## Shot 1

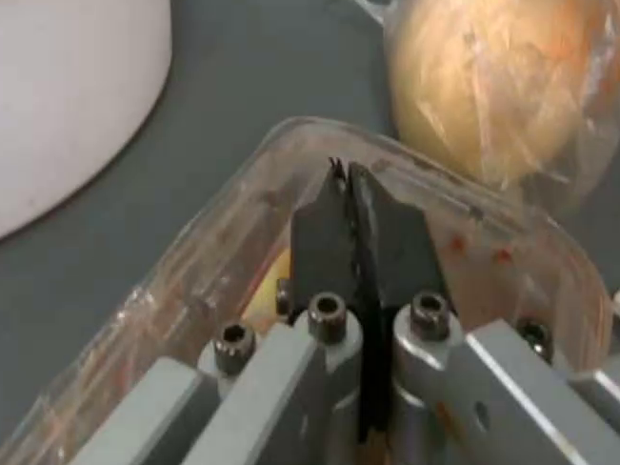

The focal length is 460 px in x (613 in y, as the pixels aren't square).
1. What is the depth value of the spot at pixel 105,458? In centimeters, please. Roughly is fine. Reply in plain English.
Its depth is about 7 cm.
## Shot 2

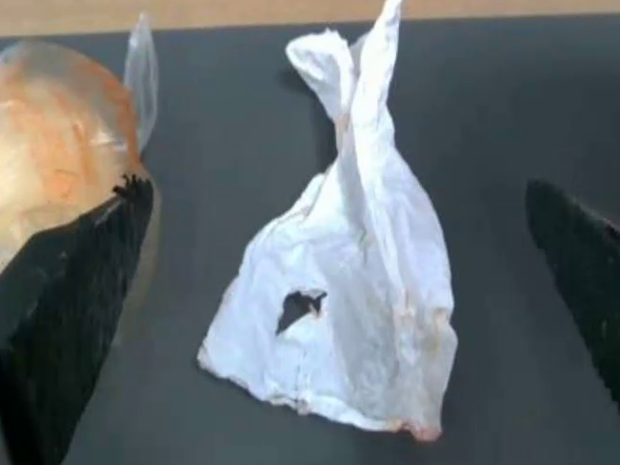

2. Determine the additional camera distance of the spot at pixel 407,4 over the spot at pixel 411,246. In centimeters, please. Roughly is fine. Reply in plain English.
The spot at pixel 407,4 sits 11 cm further back.
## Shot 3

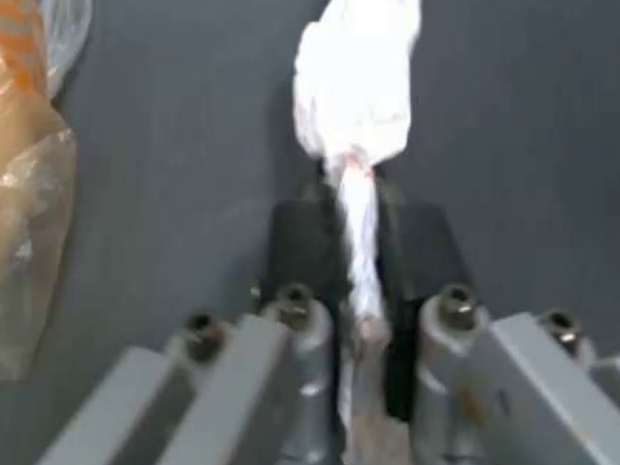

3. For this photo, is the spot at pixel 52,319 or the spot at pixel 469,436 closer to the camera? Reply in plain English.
Pretty sure it's the spot at pixel 469,436.
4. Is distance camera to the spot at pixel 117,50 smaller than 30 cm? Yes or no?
yes
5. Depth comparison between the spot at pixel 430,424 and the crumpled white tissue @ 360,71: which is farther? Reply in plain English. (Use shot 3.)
Farther: the crumpled white tissue @ 360,71
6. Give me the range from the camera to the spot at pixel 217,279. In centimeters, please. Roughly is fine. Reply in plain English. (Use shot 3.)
Roughly 13 cm from the viewpoint.
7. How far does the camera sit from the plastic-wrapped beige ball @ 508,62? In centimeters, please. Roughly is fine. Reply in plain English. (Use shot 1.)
About 16 cm.
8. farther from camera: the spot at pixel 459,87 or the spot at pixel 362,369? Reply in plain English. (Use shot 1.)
It's the spot at pixel 459,87.
